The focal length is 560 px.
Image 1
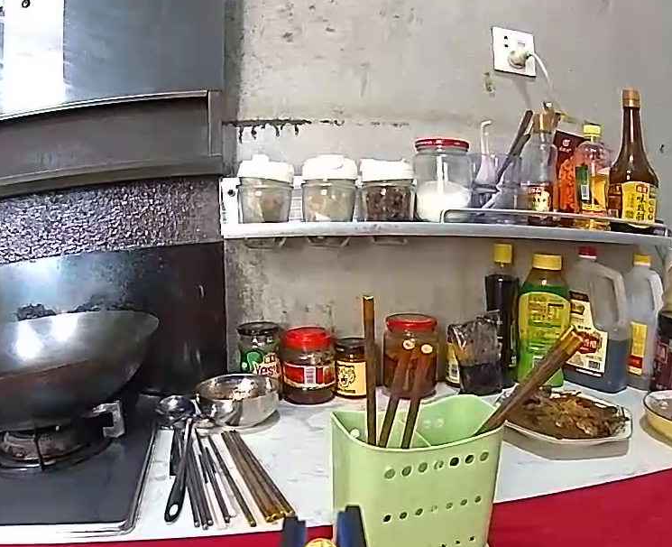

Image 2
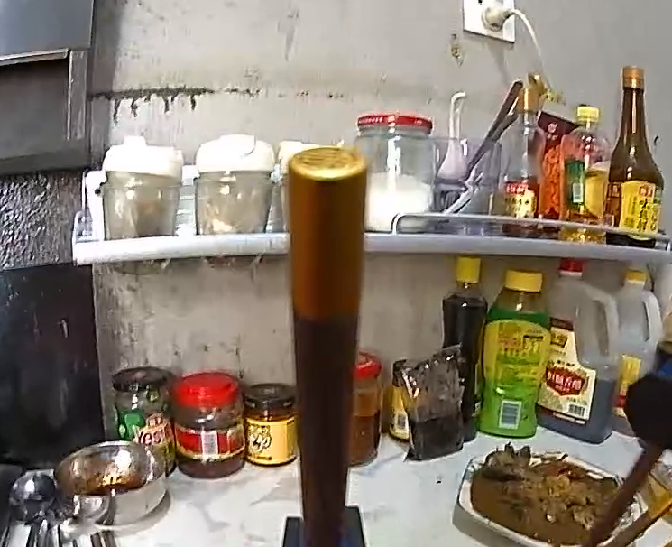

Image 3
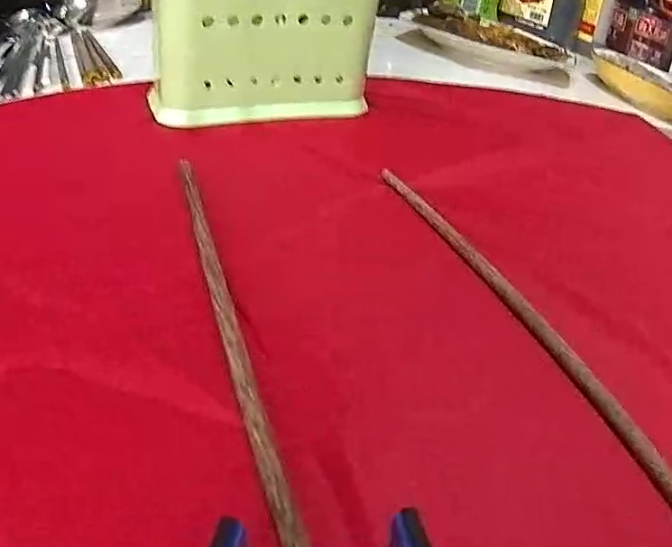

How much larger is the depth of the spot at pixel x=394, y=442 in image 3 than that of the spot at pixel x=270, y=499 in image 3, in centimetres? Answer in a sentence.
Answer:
The gap is 2.3 centimetres.
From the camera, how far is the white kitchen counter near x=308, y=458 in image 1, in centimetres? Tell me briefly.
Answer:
Approximately 67.5 centimetres.
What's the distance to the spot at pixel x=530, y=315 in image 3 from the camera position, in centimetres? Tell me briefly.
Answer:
Somewhere near 21.3 centimetres.
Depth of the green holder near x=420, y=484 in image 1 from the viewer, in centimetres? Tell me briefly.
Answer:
Roughly 41.2 centimetres.
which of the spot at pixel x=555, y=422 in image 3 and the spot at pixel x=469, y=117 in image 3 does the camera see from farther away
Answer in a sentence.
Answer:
That would be the spot at pixel x=469, y=117 in image 3.
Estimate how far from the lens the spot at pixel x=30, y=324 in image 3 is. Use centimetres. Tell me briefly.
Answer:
Around 17.8 centimetres.
